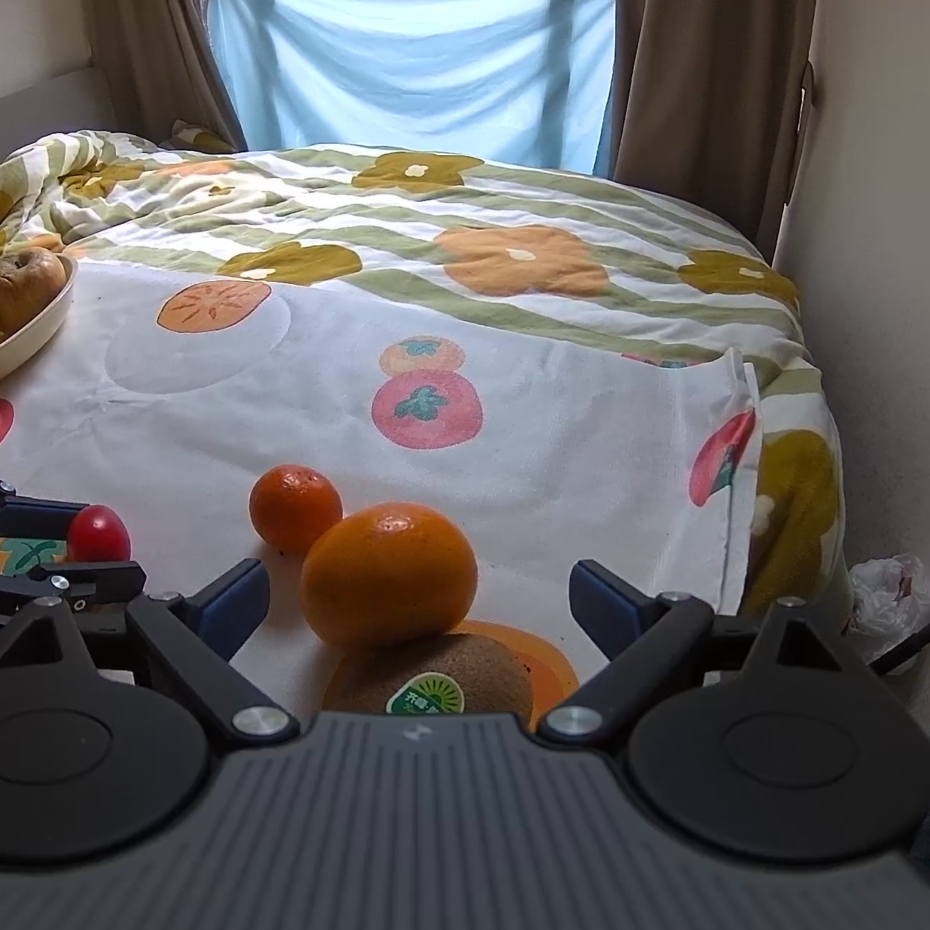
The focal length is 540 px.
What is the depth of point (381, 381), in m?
0.29
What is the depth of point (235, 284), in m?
0.39
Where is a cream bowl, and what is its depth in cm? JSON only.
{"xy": [15, 342], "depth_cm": 28.6}
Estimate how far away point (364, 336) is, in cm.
32.7
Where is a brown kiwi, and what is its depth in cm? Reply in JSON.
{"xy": [433, 680], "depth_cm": 13.8}
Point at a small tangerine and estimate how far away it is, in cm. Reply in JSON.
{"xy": [295, 506], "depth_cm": 19.9}
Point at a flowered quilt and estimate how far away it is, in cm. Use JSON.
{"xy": [480, 215], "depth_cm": 92.7}
